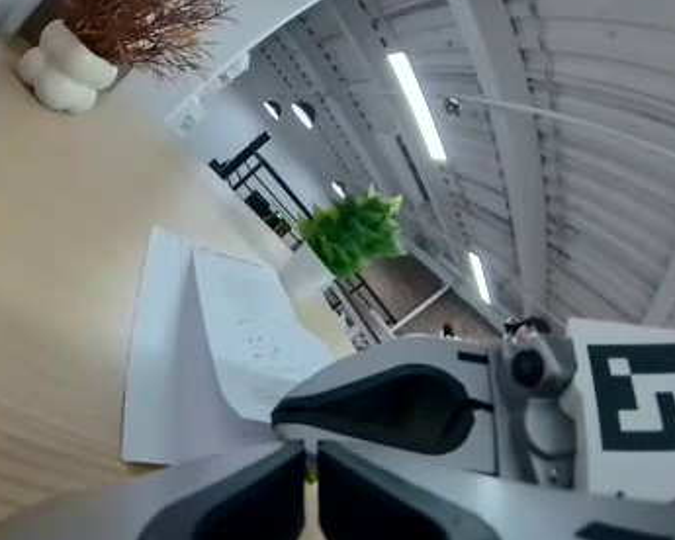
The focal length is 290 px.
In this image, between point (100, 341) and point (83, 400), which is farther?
point (100, 341)

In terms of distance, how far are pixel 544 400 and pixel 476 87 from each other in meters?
3.23

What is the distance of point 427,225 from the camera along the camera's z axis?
459.8 centimetres

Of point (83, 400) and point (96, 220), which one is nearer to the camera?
point (83, 400)

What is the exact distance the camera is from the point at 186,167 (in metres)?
0.61

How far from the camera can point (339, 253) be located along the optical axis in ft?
1.98

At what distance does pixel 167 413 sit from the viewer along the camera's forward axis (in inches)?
5.49

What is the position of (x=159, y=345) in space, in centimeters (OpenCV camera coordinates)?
(-12.0, 5.0, 17.6)

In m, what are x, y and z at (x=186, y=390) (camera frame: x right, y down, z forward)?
(-0.093, 0.074, 0.161)

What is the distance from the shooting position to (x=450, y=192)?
4333 mm

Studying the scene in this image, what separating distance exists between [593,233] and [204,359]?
3334mm

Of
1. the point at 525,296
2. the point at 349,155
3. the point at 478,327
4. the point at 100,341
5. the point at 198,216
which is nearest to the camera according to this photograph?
the point at 100,341

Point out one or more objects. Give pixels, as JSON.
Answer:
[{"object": "small lumpy white vase", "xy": [67, 71]}]

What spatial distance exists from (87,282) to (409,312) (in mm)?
4554

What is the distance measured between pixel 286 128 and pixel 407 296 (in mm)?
3639

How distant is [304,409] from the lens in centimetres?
13.1

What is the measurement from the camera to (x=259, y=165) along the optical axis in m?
3.62

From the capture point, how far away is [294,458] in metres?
0.09
